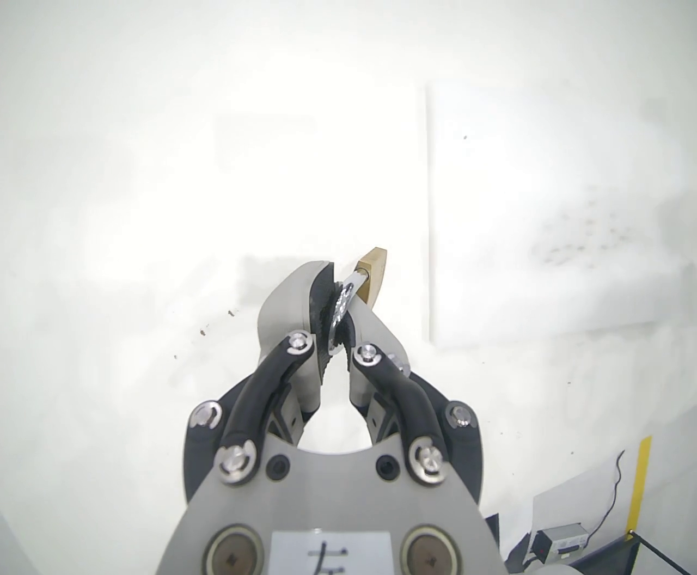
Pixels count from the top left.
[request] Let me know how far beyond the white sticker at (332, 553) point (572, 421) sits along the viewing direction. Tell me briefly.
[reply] 20.2 cm behind.
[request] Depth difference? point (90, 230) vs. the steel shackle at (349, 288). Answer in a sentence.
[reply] Point (90, 230) sits 4.1 cm further back.
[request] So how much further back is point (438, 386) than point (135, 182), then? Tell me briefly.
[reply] Approximately 5.6 cm.
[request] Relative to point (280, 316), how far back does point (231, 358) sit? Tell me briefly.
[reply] By about 8.1 cm.
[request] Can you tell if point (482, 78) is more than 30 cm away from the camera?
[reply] no
